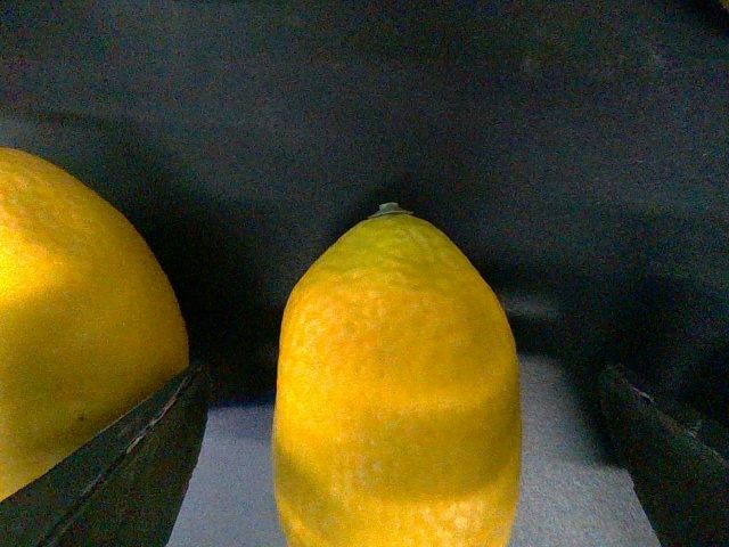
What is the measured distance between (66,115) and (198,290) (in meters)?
0.067

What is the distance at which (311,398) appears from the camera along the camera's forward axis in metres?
0.079

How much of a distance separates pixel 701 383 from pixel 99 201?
155 mm

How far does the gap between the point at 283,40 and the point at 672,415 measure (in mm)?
131

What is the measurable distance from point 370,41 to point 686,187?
0.305 ft

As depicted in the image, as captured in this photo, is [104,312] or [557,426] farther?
[557,426]

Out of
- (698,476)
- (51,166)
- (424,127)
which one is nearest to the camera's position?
(698,476)

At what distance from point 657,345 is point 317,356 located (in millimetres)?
93

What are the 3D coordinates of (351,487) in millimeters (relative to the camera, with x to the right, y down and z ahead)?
(-2, 34, 74)

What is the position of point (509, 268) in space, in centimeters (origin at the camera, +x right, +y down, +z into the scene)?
(3.9, -0.3, 12.1)

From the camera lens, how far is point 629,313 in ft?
0.388

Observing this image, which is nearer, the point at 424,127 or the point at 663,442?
the point at 663,442

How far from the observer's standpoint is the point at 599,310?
11.9 cm

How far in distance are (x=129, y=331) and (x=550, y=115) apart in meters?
0.116

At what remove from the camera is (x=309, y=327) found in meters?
0.082

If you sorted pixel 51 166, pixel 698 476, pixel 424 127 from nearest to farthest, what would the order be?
pixel 698 476, pixel 51 166, pixel 424 127

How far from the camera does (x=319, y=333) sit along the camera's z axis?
81mm

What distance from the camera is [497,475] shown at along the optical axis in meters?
0.078

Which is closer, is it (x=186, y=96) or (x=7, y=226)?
(x=7, y=226)

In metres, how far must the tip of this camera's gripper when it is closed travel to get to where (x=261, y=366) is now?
0.047

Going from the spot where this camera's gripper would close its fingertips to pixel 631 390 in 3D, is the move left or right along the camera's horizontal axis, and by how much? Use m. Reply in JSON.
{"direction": "right", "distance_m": 0.045}

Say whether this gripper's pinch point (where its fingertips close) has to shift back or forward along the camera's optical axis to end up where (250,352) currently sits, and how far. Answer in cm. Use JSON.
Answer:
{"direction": "forward", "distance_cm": 2.8}

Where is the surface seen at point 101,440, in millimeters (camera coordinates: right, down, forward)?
(-43, 26, 73)

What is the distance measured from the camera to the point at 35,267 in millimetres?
84

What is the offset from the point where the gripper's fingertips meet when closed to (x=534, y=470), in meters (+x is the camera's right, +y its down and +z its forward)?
(0.038, 0.029, 0.020)

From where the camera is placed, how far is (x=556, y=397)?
12.0 centimetres

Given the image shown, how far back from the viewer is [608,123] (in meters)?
0.119
